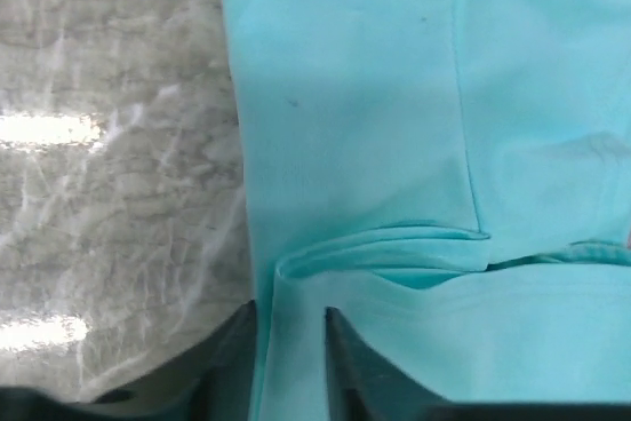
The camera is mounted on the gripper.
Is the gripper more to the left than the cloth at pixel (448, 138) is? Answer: yep
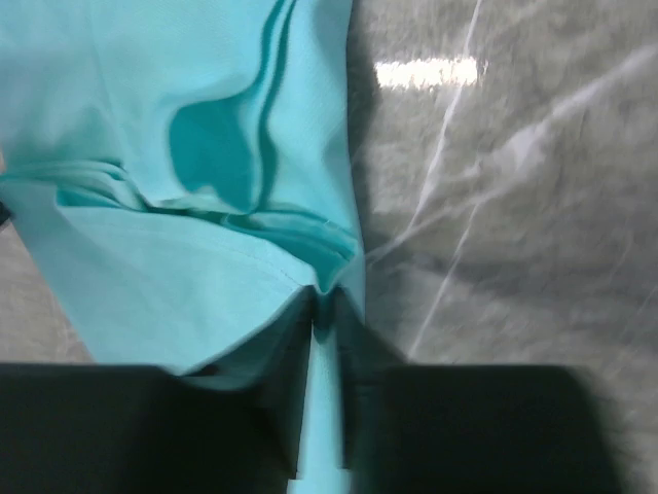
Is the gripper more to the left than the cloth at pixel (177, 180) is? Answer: nope
